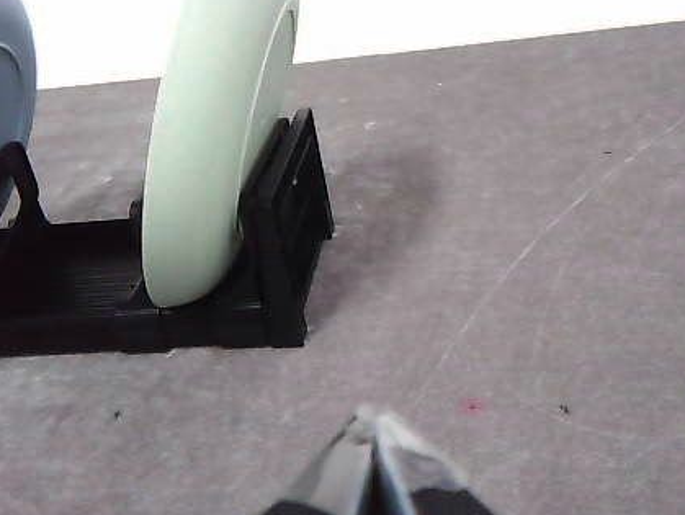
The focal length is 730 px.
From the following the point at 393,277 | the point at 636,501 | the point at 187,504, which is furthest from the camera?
the point at 393,277

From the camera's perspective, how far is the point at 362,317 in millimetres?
371

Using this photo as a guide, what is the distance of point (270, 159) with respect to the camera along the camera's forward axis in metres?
0.353

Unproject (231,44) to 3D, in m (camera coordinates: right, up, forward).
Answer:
(-0.041, 0.080, 0.283)

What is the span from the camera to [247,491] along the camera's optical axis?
284 millimetres

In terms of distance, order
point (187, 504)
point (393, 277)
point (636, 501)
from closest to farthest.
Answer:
1. point (636, 501)
2. point (187, 504)
3. point (393, 277)

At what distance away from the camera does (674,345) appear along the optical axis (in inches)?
12.38

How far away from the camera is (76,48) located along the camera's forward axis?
80.5 cm

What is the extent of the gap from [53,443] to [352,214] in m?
0.223

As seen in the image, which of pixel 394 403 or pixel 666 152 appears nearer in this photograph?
pixel 394 403

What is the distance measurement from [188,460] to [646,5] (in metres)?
0.631

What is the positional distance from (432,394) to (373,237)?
14.5 cm

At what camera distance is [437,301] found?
37.3 cm

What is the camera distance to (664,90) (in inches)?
22.21

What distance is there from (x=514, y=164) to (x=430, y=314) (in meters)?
0.176

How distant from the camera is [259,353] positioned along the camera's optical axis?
0.359 meters

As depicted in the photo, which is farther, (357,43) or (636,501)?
(357,43)

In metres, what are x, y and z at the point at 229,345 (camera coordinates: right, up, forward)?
(-0.056, -0.044, 0.366)

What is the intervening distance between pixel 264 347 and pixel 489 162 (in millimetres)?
228

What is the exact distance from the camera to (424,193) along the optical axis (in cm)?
47.8

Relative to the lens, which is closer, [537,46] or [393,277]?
[393,277]

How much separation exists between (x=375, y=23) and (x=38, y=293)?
1.512ft

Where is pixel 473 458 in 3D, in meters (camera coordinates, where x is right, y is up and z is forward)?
(0.050, -0.078, 0.279)
